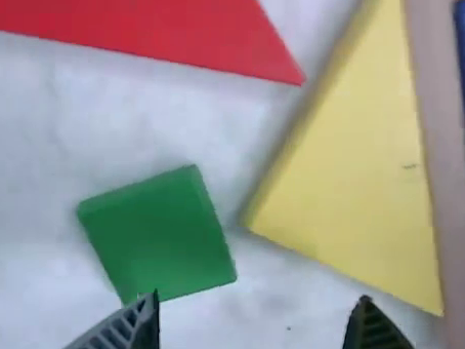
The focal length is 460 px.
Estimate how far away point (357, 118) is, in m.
0.11
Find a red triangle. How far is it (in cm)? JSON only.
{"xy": [94, 17], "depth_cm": 10.1}
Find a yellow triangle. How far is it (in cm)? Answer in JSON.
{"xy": [355, 196], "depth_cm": 12.0}
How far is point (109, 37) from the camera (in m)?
0.10
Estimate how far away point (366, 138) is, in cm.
11.3
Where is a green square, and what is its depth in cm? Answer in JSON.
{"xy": [157, 236], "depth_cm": 12.7}
